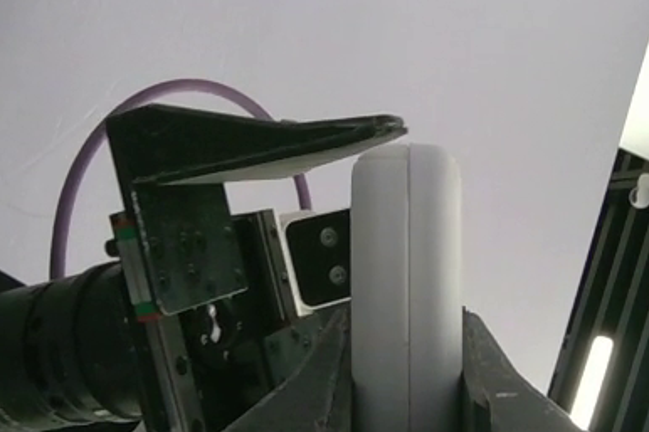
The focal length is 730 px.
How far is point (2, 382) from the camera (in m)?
0.26
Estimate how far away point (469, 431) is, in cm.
10.0
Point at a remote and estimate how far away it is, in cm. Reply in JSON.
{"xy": [404, 311], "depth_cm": 10.1}
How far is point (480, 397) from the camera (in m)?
0.10
